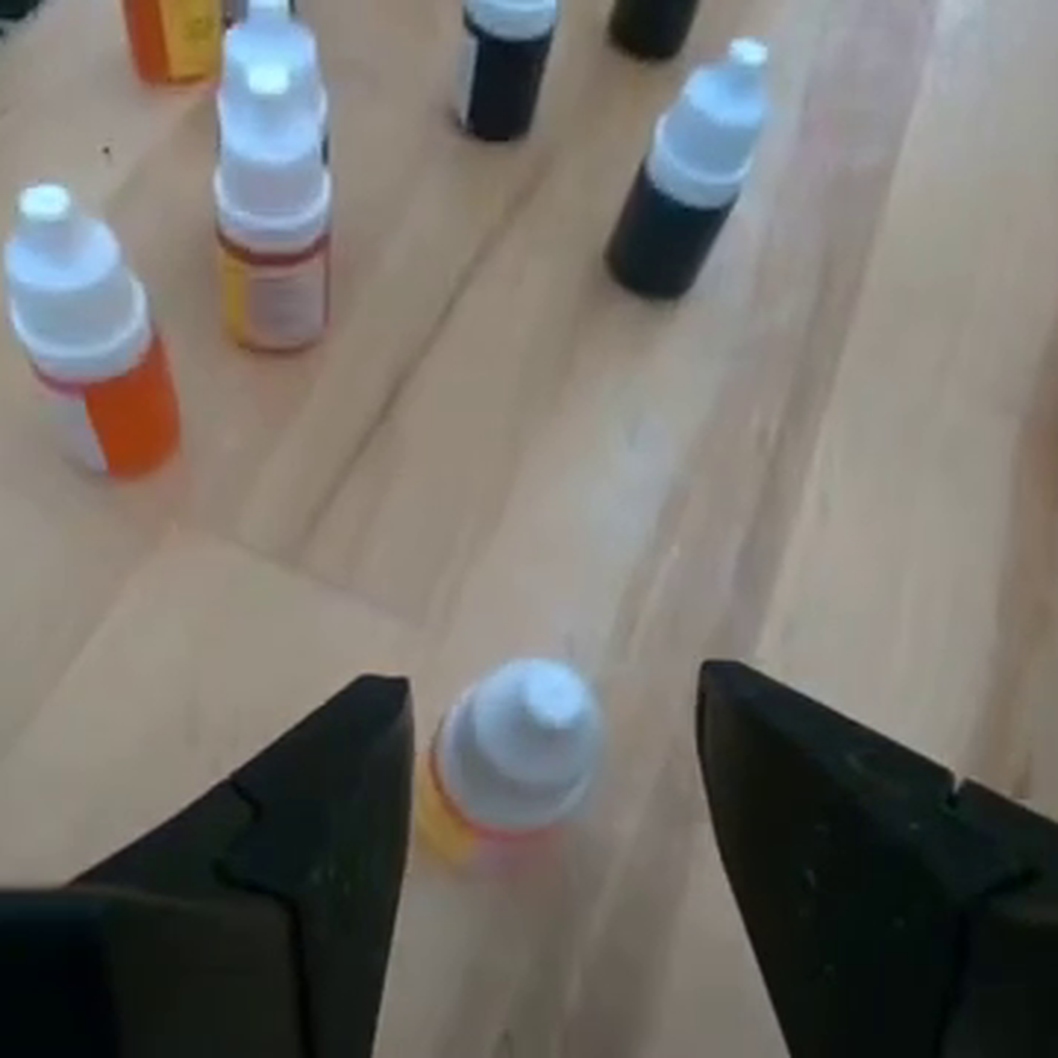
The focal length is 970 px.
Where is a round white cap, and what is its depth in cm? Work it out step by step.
Location: (524, 730)
Endpoints: (448, 719), (593, 768)
Apparent span = √((593 - 448)² + (768 - 719)²) = 153 px
Actual span ≈ 1.7 cm
Distance = focal length · actual span / apparent span = 970 · 1.7 / 153 = 10.8 cm
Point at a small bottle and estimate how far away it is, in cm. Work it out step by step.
Location: (80, 298)
Endpoints: (29, 356), (144, 304)
Apparent span = √((144 - 29)² + (356 - 304)²) = 126 px
Actual span ≈ 1.7 cm
Distance = focal length · actual span / apparent span = 970 · 1.7 / 126 = 13.1 cm
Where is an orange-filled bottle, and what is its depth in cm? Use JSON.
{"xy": [183, 48], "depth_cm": 19.1}
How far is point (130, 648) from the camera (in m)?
0.139
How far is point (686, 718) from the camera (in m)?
0.146
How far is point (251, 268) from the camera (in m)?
0.151
